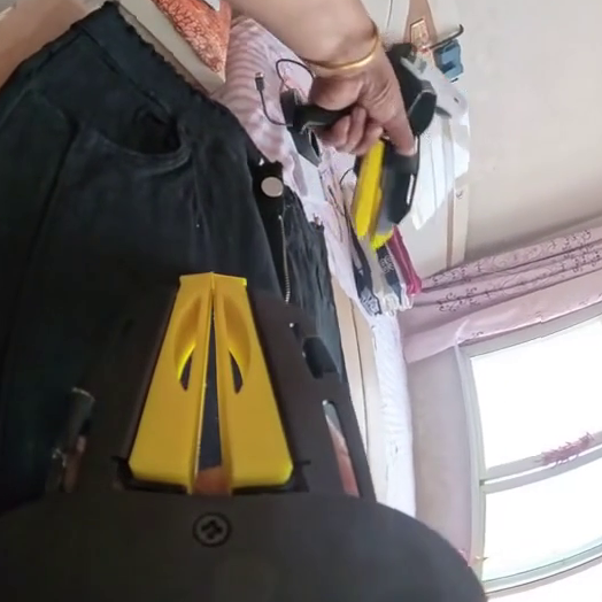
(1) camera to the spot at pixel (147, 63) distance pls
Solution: That's 25.5 cm.
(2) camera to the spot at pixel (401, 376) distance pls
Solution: That's 255.7 cm.
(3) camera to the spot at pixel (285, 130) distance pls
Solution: That's 79.9 cm.
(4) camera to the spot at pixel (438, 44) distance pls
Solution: That's 111.4 cm.
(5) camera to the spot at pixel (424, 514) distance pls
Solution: That's 276.0 cm.
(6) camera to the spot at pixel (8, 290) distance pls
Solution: That's 12.1 cm.
